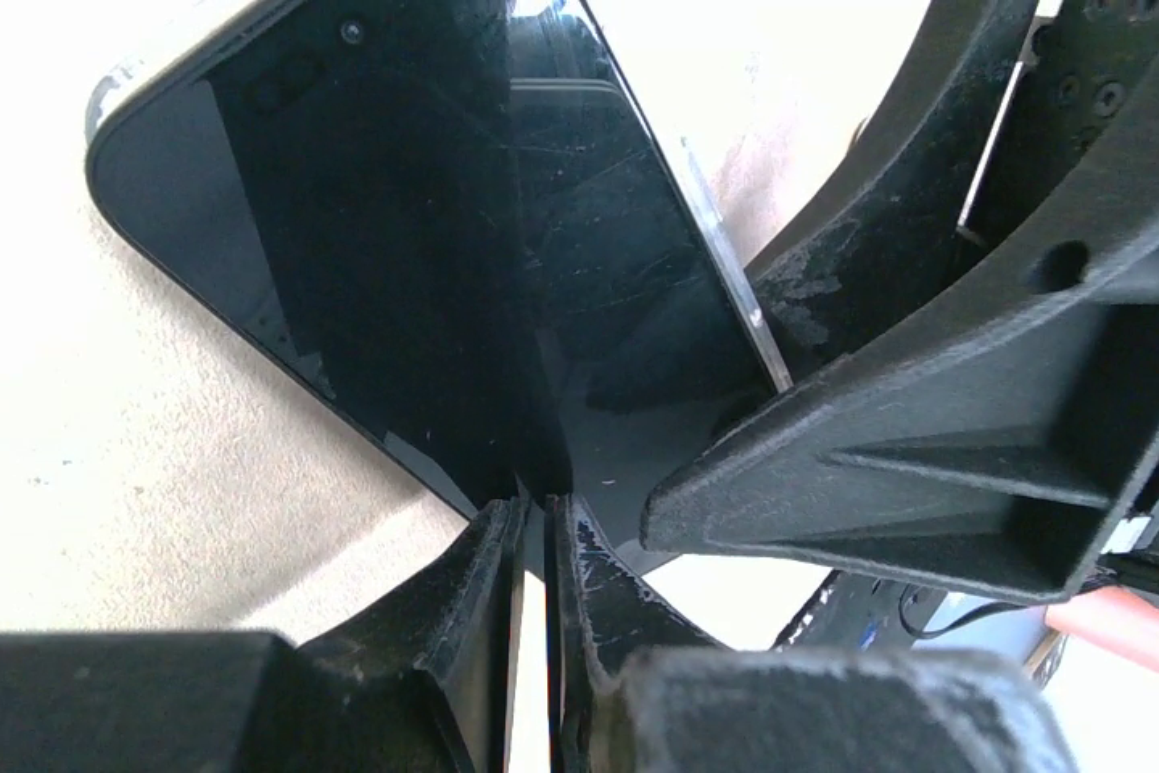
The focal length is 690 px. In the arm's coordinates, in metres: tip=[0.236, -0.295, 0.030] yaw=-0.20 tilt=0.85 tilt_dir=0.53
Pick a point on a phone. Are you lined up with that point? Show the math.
Phone: pixel (380, 169)
Going straight down, the gripper lands at: (473, 473)
Offset right in the picture ~ -0.033 m
Offset up in the picture ~ 0.069 m
Picture right, in the arm's axes = (cos(yaw), sin(yaw)) = (cos(-0.20), sin(-0.20)) = (0.980, -0.199)
Picture up, in the arm's axes = (-sin(yaw), cos(yaw)) = (0.199, 0.980)
Move = offset right * picture right + offset up * picture up = -0.033 * (0.980, -0.199) + 0.069 * (0.199, 0.980) = (-0.019, 0.074) m
New position = tip + move = (0.236, -0.295) + (-0.019, 0.074) = (0.217, -0.221) m
Length of the move = sqrt((-0.019)**2 + 0.074**2) = 0.076 m
Lined up (within 0.02 m)? 0.076 >= 0.02, so no
